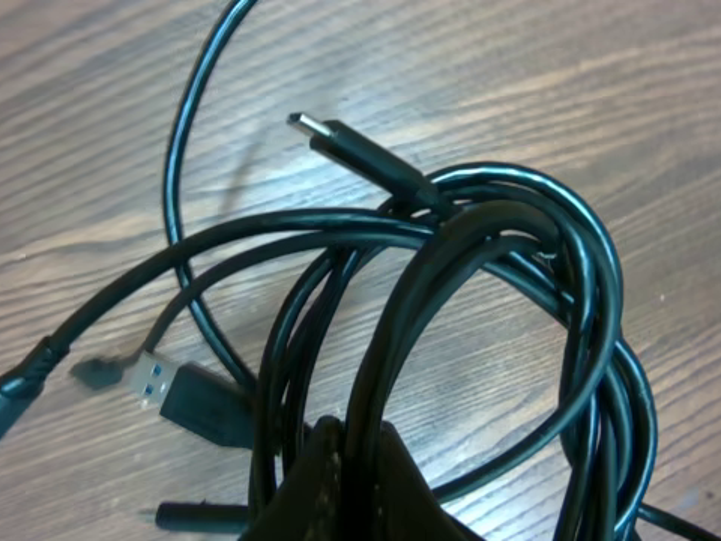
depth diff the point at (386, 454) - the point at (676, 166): -0.20 meters
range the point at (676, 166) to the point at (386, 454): 0.29 meters
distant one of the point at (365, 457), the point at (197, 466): The point at (197, 466)
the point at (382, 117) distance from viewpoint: 0.26 meters
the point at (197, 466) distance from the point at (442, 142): 0.21 meters
